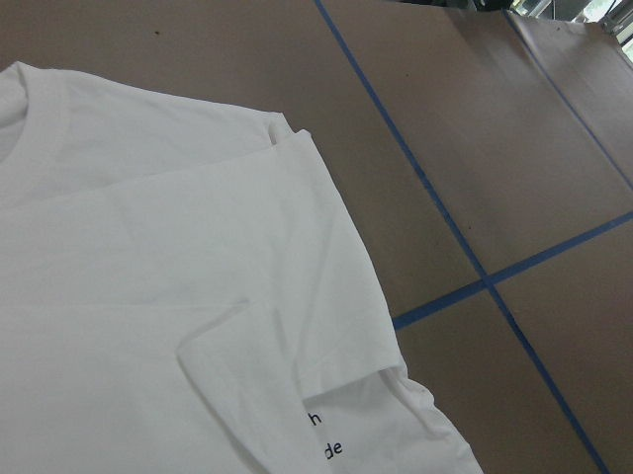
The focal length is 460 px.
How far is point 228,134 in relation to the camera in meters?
0.396

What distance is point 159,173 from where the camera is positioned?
34.9cm

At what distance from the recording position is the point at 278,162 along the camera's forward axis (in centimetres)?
40.4

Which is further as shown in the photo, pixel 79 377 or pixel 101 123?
pixel 101 123

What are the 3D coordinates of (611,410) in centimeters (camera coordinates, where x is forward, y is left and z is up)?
(43.0, -27.7, -16.1)

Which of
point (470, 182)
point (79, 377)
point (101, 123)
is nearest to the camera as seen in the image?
point (79, 377)

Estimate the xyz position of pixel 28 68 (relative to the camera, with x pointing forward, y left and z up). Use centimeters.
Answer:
(34.2, 21.6, 12.8)

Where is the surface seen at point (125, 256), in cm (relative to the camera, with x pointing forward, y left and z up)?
(30.6, 12.8, -1.1)

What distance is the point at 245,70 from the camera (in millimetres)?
445

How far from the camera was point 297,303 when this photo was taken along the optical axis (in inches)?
13.33

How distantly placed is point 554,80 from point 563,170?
8.54 inches

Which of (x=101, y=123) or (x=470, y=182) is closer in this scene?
(x=101, y=123)

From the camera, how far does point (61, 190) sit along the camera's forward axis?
0.310 meters

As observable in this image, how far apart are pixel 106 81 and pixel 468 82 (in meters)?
0.457

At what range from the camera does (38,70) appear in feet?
1.135

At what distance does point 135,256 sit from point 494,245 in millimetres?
346

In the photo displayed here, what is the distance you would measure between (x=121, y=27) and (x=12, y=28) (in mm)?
84

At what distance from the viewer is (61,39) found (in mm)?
370

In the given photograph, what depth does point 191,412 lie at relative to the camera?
10.68 inches

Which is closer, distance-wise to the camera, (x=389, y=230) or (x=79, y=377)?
(x=79, y=377)

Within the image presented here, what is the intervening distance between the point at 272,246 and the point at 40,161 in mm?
171

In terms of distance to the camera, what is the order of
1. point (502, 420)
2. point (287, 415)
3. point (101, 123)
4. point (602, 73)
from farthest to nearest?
1. point (602, 73)
2. point (502, 420)
3. point (101, 123)
4. point (287, 415)

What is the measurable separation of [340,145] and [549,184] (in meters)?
0.300
